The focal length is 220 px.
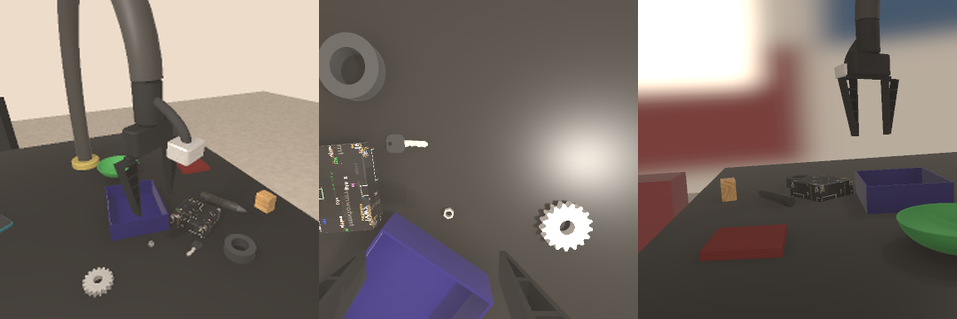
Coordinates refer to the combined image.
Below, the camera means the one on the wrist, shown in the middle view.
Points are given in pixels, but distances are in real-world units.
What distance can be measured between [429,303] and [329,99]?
0.791ft

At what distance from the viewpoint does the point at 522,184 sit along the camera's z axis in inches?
8.98

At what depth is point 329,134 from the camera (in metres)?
0.202

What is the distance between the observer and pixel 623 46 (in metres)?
0.219

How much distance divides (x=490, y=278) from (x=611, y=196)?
15.3 centimetres

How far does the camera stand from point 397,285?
0.227 metres

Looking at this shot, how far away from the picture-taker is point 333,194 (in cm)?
18.3

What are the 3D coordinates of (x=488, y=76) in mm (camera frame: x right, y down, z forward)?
(8, -80, 210)

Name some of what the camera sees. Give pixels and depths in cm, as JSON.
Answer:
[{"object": "key", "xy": [401, 144], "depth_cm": 20.7}, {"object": "tray", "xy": [417, 280], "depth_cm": 22.9}, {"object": "nut", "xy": [449, 216], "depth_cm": 22.2}, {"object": "box", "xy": [331, 188], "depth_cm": 18.2}, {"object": "gear", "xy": [572, 231], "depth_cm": 23.2}]

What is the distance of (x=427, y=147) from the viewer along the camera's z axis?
0.213 metres

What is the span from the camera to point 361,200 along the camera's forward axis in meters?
0.187

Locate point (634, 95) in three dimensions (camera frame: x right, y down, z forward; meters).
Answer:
(0.147, -0.061, 0.226)

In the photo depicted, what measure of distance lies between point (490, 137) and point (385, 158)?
109mm

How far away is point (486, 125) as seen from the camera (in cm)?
21.6
